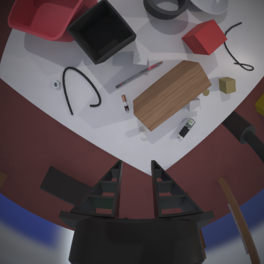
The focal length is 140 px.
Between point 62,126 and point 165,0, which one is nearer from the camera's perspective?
point 165,0

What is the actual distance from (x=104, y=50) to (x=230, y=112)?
0.42 m

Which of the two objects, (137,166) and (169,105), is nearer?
(169,105)

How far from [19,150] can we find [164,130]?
6.246 feet

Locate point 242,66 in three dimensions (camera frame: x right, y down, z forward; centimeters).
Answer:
(33.0, -19.8, 27.8)

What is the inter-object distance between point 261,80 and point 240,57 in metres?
1.28

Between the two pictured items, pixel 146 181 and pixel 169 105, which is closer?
pixel 169 105

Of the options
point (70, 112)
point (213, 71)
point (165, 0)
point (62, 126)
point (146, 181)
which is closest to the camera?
point (165, 0)

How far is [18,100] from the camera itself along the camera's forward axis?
1018mm

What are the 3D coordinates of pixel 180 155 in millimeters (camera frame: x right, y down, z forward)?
(174, 84, 460)

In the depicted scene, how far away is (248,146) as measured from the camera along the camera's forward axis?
1.39 m

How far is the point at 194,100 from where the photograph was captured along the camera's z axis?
319mm

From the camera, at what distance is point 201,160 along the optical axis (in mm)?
1465

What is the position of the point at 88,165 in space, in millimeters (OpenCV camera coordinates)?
(-499, 384, 1476)

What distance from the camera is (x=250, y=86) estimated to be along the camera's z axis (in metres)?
0.31

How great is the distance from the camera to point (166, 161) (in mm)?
477

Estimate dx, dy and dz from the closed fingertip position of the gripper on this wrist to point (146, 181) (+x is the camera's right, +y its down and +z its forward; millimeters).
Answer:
(176, 594, 1510)

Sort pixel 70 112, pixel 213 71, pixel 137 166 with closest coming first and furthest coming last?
pixel 213 71
pixel 70 112
pixel 137 166

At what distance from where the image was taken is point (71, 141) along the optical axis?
1.29 meters

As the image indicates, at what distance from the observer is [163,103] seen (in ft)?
0.86

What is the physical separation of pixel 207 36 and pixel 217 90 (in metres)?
0.18

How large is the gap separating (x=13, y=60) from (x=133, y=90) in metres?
0.39

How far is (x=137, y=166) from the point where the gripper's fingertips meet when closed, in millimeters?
373

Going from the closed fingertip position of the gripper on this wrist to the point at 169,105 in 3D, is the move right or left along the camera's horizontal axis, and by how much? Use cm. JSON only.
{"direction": "right", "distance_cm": 7.0}

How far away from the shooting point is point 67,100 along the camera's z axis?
340 millimetres

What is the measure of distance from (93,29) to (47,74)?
0.17m

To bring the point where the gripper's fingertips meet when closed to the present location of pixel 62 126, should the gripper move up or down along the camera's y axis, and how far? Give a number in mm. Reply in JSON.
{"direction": "up", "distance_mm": 84}
